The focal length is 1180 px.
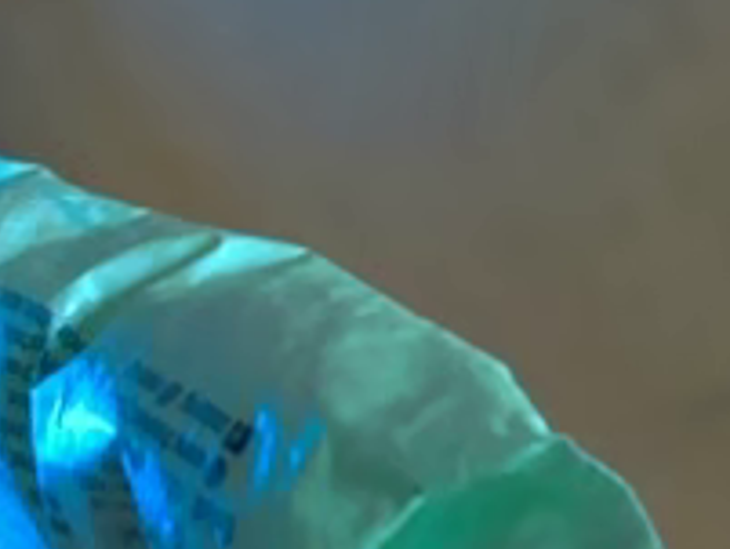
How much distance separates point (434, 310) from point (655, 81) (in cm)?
6.3

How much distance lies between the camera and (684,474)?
0.237m

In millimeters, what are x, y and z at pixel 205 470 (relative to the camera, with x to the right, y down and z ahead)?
(-11, 14, 84)

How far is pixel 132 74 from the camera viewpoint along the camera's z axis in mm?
220

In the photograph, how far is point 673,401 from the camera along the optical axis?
0.747ft

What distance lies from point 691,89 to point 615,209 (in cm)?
2.6

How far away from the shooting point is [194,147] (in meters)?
0.225

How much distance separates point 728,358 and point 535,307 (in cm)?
3.6

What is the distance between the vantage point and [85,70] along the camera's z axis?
222 mm

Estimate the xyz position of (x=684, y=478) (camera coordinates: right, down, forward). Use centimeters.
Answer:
(6.4, 4.1, 23.8)

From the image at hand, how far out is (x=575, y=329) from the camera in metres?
0.225

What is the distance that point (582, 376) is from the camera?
23.0 centimetres

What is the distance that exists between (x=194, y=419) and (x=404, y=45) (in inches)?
5.02

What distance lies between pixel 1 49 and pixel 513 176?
0.328 ft

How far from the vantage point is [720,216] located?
0.205 metres

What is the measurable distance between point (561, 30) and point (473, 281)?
5.2 centimetres

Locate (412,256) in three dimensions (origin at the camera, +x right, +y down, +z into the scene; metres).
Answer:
(0.009, -0.003, 0.225)

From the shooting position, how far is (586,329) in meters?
0.224
